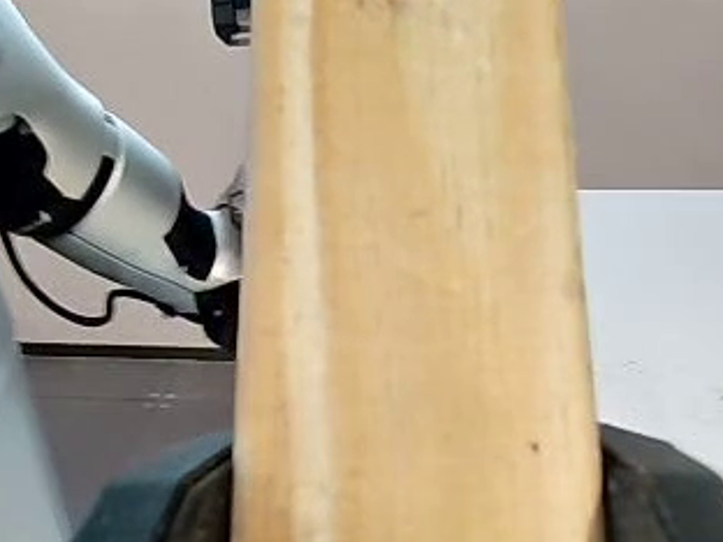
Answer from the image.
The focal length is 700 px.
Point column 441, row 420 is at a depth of 77mm.
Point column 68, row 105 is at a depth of 375mm.
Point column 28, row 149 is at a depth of 363mm.
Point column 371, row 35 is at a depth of 99mm.
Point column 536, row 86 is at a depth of 95mm.
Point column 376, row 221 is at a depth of 88mm.
